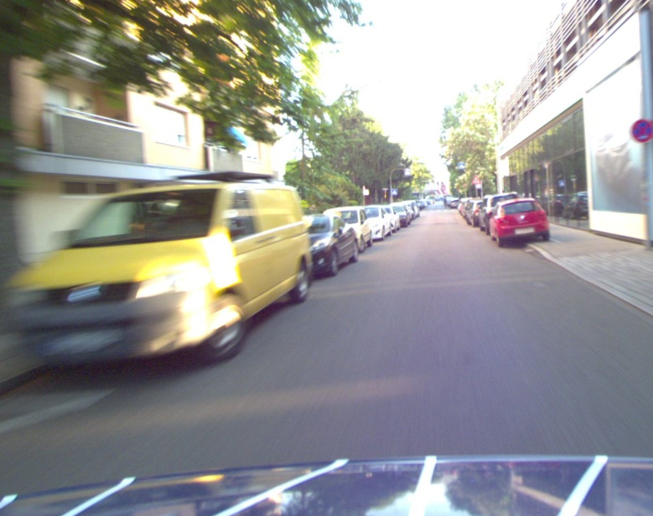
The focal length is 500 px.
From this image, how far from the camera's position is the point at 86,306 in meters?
4.99

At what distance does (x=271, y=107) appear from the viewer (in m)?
12.7

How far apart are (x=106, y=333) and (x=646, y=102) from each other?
11800 mm

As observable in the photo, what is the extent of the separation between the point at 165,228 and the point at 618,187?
11790 millimetres

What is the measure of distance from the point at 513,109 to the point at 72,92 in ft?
95.8

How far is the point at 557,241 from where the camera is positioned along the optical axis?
15.0m

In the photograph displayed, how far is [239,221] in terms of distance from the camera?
6.66m

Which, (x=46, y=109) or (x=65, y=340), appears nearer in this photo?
(x=65, y=340)

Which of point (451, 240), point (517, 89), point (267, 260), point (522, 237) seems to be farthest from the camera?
point (517, 89)

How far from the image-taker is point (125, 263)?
17.8 feet

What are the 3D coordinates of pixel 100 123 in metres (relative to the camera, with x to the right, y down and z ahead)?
(-6.81, -4.32, 17.28)

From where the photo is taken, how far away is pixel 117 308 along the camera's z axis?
497 centimetres

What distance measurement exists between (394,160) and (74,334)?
2781 inches

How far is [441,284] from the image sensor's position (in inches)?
377

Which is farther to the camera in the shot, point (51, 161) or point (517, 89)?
point (517, 89)

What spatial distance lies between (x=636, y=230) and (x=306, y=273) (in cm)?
881

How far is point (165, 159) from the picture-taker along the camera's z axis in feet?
62.8

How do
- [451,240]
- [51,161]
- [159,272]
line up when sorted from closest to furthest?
1. [159,272]
2. [51,161]
3. [451,240]

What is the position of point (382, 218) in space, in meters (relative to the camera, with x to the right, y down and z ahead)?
(2.50, -1.67, 21.23)

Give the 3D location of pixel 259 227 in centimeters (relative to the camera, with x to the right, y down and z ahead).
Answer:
(-81, -43, 699)

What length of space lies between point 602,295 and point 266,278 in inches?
205

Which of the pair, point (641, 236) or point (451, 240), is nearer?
point (641, 236)

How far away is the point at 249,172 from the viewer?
26675mm
